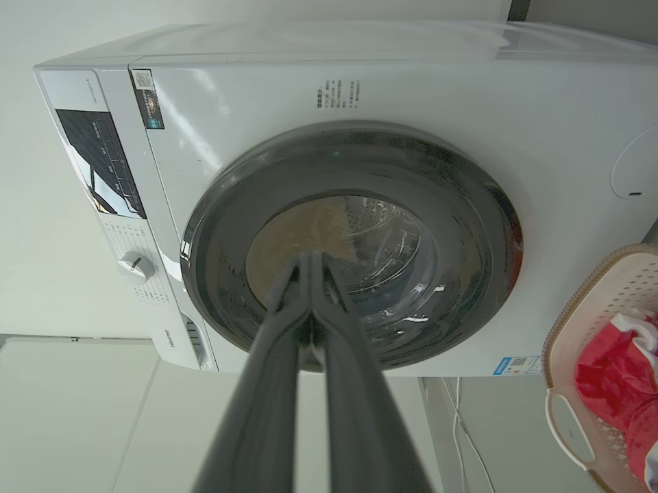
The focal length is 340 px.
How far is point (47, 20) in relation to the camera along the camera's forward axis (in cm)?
76.9

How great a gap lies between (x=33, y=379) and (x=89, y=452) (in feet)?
1.63

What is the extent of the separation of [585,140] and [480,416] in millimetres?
986

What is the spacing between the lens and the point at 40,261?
1.25 metres

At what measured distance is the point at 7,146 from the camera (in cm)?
96.1

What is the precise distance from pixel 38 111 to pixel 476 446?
1699 millimetres

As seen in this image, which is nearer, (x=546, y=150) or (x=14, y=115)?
(x=546, y=150)

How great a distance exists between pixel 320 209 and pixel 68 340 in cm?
172.6

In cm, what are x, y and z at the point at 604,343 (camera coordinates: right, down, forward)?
(38.3, 13.5, 48.8)

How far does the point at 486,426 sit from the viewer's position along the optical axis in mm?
1078

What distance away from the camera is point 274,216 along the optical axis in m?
0.44

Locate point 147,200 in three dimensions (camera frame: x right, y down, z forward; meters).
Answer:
(-0.250, -0.064, 0.446)

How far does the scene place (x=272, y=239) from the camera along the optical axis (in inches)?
19.77

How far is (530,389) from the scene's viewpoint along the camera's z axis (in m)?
0.85

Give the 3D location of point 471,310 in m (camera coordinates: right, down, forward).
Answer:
(0.220, 0.099, 0.543)

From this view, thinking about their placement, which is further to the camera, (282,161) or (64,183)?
(64,183)

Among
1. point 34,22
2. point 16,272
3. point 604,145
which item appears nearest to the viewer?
point 604,145

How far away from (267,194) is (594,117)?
1.275ft

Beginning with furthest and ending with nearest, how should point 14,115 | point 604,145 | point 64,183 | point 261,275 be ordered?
point 64,183, point 14,115, point 261,275, point 604,145

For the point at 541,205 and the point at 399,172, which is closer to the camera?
the point at 399,172

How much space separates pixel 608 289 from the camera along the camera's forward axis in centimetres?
47.7

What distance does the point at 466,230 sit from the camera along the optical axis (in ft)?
1.47

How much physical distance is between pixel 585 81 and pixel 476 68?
124mm
